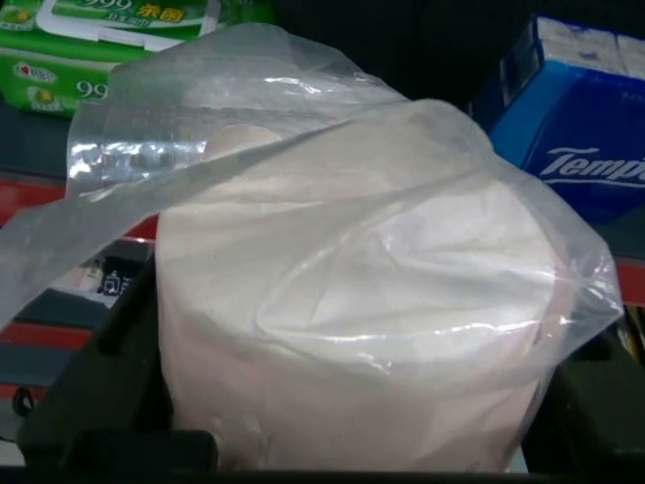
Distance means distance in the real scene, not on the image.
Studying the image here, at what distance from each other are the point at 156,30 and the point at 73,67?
0.212 ft

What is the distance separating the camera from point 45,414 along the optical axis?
6.9 centimetres

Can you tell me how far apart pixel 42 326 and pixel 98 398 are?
725 millimetres

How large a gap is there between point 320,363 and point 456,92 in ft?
1.537

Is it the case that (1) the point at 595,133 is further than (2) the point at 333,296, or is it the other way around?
(1) the point at 595,133

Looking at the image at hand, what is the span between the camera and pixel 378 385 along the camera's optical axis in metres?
0.069

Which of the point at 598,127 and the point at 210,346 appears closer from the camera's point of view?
the point at 210,346

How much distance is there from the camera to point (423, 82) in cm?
47.8

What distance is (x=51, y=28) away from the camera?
294 millimetres

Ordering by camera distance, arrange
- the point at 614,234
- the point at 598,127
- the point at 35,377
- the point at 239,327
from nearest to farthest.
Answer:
1. the point at 239,327
2. the point at 598,127
3. the point at 614,234
4. the point at 35,377

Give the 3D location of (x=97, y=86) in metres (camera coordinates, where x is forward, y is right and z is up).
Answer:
(0.317, -0.167, 0.115)

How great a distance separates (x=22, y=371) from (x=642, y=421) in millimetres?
1163

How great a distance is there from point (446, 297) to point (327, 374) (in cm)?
2.4

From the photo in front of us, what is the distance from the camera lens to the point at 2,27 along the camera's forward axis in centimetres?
28.7

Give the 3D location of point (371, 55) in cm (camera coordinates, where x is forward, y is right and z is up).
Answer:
(48.4, 5.2, 20.3)

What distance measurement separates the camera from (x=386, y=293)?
75 mm

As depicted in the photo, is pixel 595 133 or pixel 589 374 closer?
pixel 589 374

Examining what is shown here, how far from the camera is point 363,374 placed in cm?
6.9

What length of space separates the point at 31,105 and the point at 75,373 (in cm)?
33.8

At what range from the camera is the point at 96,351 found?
3.24 inches

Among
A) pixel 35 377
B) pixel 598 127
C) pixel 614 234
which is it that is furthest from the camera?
pixel 35 377

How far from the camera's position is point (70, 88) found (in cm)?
31.8

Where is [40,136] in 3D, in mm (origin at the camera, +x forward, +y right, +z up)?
(335, -222, 83)
